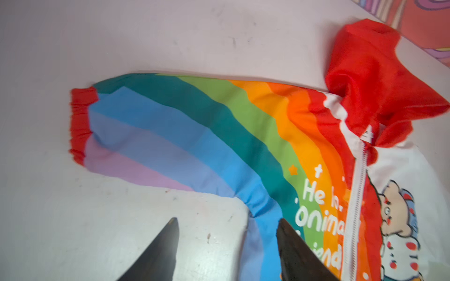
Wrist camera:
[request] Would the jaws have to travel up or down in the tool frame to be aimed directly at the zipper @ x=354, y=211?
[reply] Shift down.
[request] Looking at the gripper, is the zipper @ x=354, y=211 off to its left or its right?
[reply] That's right.
